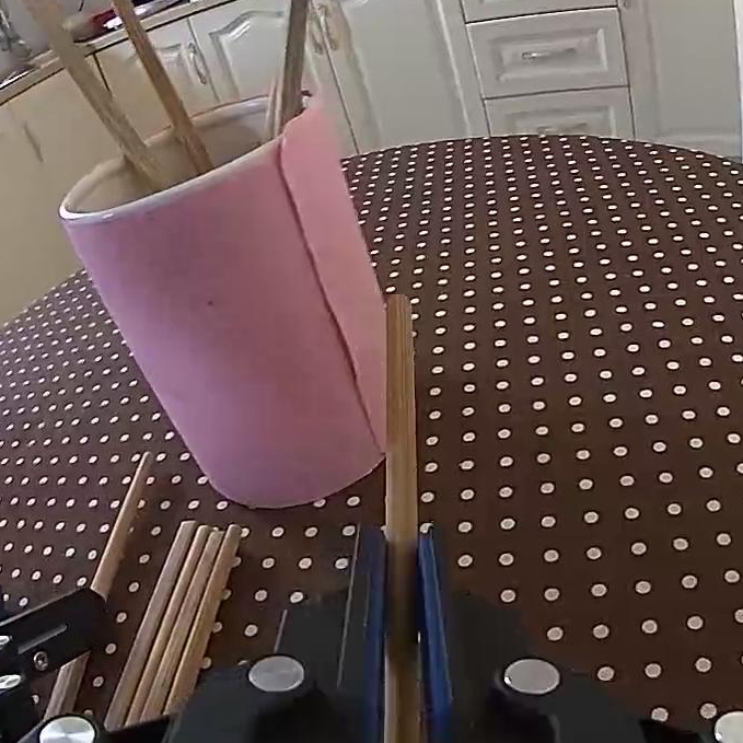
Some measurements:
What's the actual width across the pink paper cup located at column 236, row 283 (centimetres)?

Roughly 7.6 centimetres.

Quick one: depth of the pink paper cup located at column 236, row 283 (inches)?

6.6 inches, roughly.

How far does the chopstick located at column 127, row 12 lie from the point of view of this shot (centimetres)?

Maybe 20.4 centimetres.

